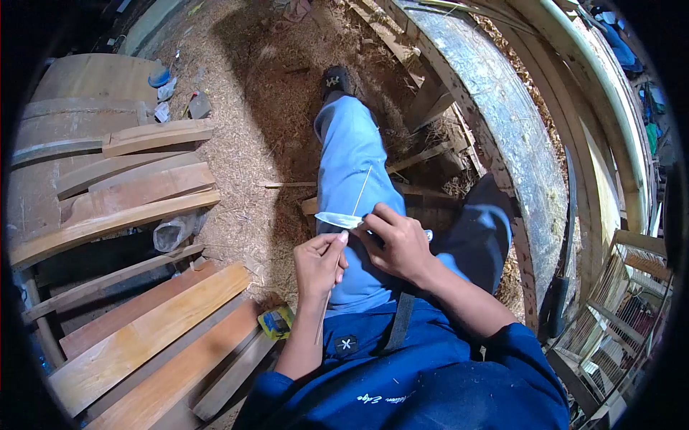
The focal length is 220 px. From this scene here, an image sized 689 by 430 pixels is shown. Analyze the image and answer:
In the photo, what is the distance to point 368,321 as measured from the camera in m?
0.347

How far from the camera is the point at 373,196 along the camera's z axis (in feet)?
1.207

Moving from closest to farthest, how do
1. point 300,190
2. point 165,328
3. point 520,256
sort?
point 520,256 < point 165,328 < point 300,190

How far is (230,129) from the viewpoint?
0.846 metres

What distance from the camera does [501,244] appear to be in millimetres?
420

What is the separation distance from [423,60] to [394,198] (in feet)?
0.891

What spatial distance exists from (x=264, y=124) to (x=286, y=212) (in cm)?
39.9

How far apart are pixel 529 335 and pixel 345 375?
306 millimetres

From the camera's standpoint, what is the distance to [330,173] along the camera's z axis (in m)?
0.378

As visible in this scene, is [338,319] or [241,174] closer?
[338,319]

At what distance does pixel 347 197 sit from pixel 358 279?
14.2 cm

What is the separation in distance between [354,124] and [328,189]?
125 millimetres

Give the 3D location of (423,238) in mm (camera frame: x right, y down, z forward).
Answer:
(120, 32, 327)

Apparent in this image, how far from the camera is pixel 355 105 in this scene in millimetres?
375

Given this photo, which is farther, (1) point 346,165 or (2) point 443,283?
(1) point 346,165

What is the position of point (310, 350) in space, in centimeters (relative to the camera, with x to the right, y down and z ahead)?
(-6.1, 22.9, 33.0)

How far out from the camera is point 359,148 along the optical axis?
36.7 cm

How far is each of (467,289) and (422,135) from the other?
0.541m

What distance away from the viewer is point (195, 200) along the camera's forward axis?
2.358 feet

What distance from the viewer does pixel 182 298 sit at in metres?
0.557

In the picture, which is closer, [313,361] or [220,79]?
[313,361]

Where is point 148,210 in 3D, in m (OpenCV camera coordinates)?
(-0.696, -0.026, 0.544)

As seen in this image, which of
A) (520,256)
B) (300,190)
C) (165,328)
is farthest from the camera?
(300,190)
